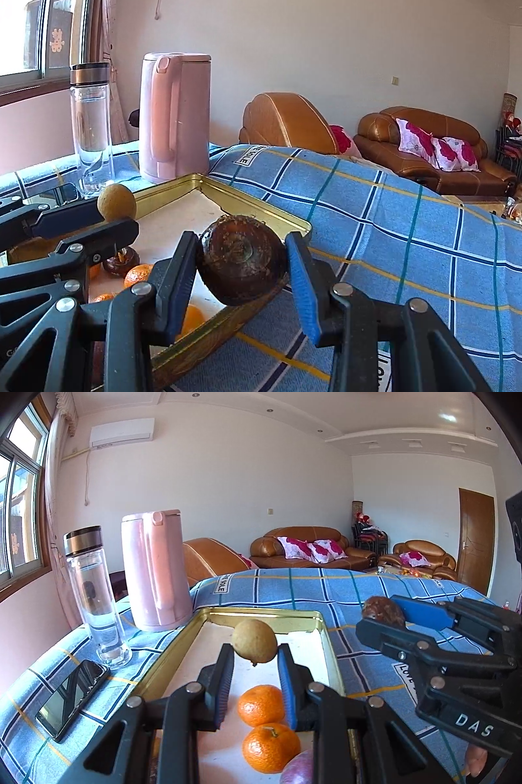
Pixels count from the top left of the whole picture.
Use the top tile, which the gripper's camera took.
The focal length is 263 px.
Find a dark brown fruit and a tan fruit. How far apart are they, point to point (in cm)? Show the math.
Dark brown fruit: pixel (242, 259), depth: about 10.7 cm
Tan fruit: pixel (116, 203), depth: about 15.1 cm
Gap across the image: about 8.0 cm
Depth gap = 15.1 - 10.7 = 4.4 cm
Distance = sqrt(gap across the image^2 + depth gap^2) = sqrt(8.0^2 + 4.4^2) = 9.1 cm
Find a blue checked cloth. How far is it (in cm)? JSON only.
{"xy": [408, 231], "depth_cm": 31.3}
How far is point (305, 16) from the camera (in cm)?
216.4
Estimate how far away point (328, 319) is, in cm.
6.4
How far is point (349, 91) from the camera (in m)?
2.45
